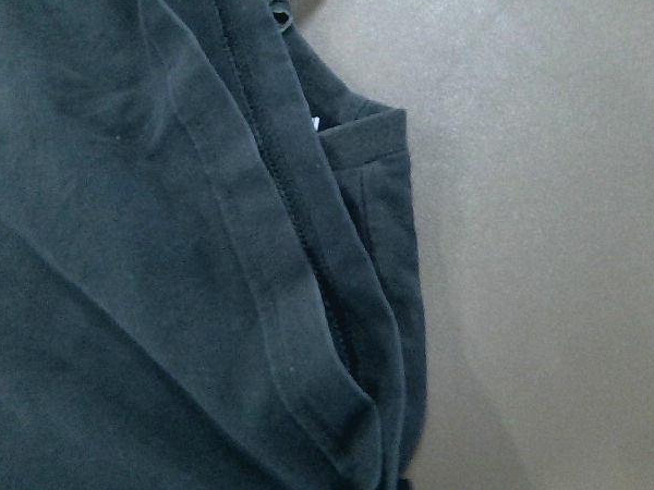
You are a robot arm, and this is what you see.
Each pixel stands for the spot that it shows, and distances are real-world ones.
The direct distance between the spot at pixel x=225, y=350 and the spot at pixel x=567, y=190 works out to 12.5 cm.
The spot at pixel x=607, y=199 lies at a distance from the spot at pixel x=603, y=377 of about 5.7 cm.
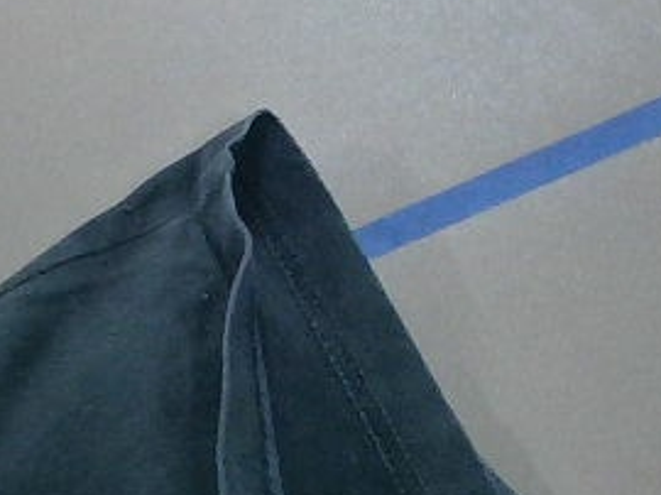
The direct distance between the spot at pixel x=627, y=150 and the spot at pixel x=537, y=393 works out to 7.1 cm.
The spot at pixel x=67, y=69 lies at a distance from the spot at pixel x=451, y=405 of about 15.2 cm.
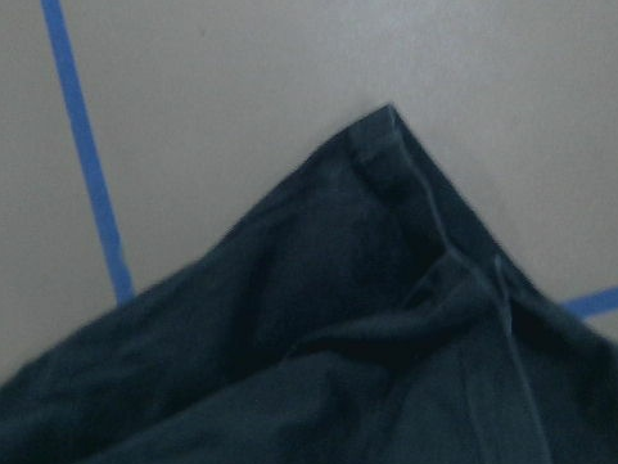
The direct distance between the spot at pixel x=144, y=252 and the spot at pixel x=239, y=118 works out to 8.0 cm.
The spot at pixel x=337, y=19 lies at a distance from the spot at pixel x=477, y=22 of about 6.8 cm.
